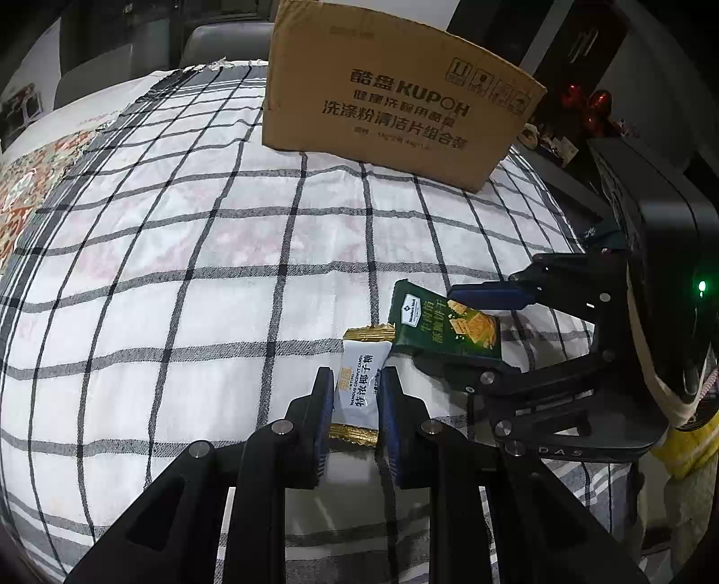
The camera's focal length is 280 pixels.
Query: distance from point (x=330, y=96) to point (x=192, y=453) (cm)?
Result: That's roughly 24.4 cm.
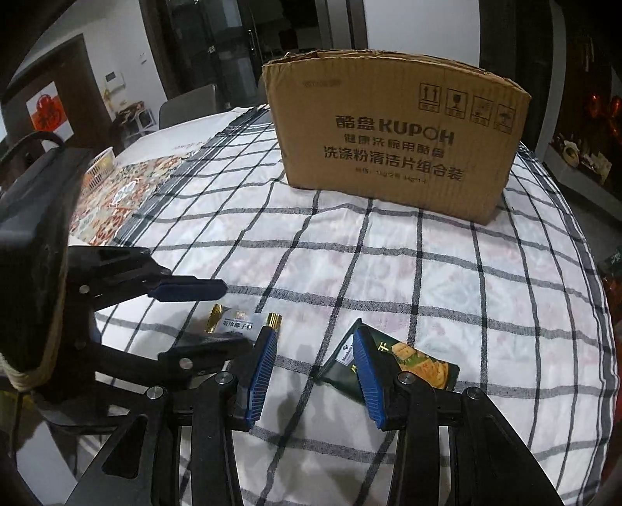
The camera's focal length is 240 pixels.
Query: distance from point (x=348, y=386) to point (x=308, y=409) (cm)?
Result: That's roughly 3.1 cm.
